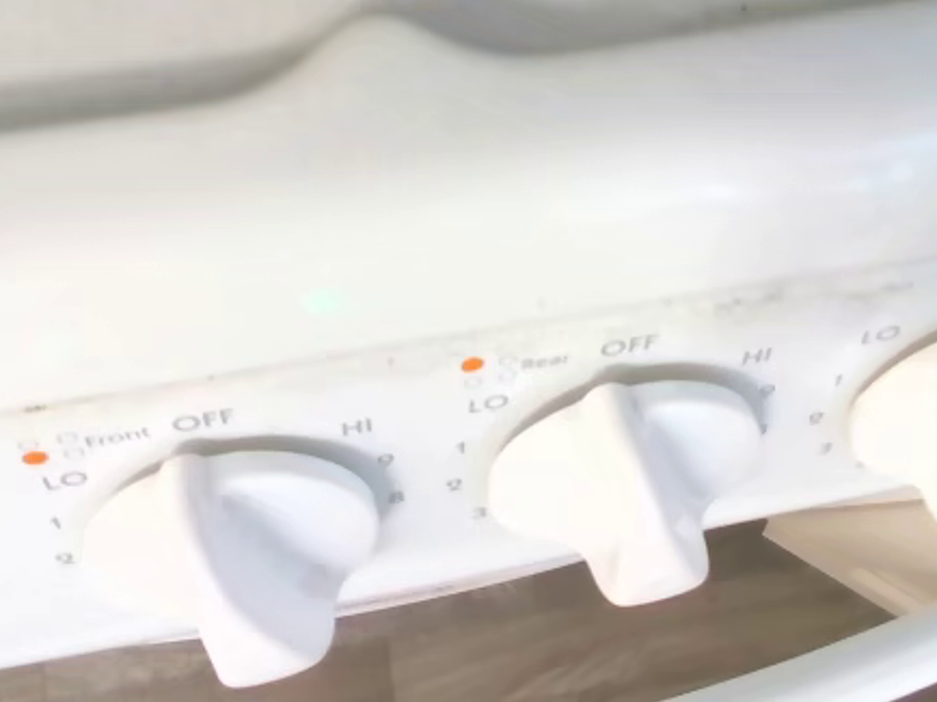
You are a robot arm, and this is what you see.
[request] Compared to 54mm, is the oven dial near x=240, y=545 wider?
Options: No | Yes
[reply] No
